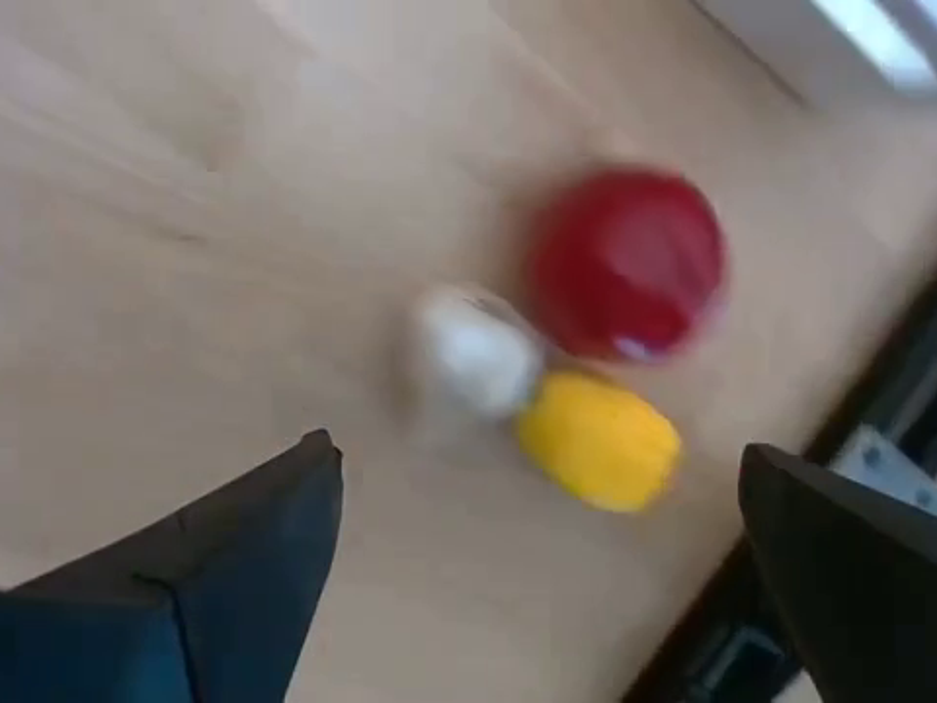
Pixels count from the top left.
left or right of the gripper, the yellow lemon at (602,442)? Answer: Right, as far as I can tell.
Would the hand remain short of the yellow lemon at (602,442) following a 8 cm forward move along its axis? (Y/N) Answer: Y
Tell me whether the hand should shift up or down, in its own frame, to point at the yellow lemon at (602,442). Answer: Shift down.
